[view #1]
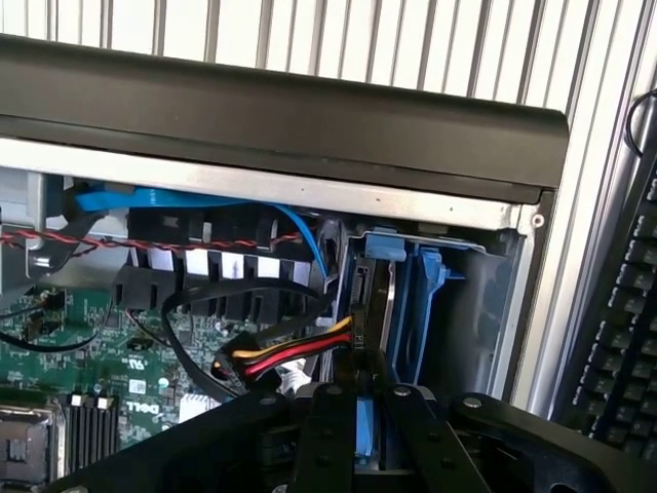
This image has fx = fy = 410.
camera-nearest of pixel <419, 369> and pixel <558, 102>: pixel <419, 369>
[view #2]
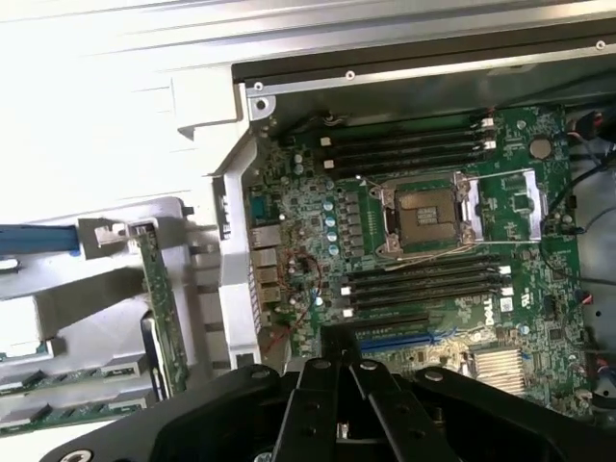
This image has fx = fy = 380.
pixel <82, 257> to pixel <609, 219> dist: 52.1 cm
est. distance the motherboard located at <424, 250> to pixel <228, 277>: 21.4 cm
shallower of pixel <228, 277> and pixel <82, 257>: pixel <228, 277>
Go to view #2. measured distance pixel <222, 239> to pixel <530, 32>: 20.5 cm
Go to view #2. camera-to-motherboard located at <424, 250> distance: 35.9 cm
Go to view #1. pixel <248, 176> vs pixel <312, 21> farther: pixel <312, 21>
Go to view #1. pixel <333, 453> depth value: 7.6 cm
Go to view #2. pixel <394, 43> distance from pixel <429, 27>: 20.4 cm
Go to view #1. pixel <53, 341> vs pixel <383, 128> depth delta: 17.4 cm
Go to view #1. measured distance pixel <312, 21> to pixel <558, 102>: 20.1 cm
